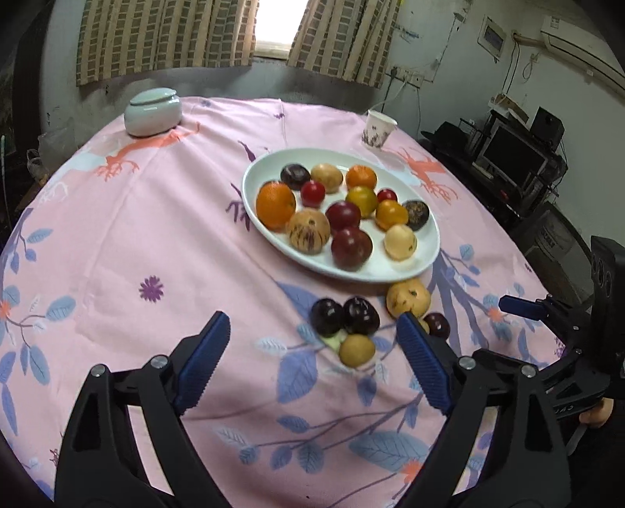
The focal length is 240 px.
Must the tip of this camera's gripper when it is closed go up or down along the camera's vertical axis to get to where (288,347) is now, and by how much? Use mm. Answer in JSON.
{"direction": "down", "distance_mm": 42}

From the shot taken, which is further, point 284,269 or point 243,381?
point 284,269

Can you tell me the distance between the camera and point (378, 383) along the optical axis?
16.6 centimetres

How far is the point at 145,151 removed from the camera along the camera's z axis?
1.070ft

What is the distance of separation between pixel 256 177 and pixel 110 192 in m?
0.216

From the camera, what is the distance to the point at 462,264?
0.299 m

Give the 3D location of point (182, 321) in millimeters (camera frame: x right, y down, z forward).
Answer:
(-104, 59, 167)

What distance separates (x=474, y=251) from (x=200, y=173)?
42.8 cm

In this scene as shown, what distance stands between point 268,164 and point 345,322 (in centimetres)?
22.8

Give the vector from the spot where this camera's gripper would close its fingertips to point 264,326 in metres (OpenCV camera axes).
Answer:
(-0.038, 0.028, 0.052)

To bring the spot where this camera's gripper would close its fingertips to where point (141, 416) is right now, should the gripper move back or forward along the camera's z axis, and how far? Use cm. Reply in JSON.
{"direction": "back", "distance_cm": 2.7}

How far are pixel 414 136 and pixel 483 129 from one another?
57.4 centimetres

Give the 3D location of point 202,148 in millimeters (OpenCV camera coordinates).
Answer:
(-191, -173, 360)

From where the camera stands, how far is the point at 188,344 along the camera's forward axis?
0.081 metres

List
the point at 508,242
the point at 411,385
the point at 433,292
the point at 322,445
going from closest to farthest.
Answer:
the point at 322,445 → the point at 411,385 → the point at 433,292 → the point at 508,242

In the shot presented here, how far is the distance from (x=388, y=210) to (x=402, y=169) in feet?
0.783

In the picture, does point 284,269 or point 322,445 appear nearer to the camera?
point 322,445

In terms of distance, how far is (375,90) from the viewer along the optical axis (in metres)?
1.047

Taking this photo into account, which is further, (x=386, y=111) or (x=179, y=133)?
(x=386, y=111)

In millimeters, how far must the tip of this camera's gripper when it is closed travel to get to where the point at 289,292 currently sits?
85

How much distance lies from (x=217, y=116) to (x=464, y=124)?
147.7 centimetres

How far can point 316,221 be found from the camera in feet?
0.740

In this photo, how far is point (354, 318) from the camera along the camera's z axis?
0.595ft

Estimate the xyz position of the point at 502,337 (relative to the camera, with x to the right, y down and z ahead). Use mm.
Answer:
(243, 113, 218)

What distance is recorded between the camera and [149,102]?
12.98 inches

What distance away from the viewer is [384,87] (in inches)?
40.83

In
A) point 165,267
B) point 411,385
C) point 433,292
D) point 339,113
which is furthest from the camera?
point 339,113
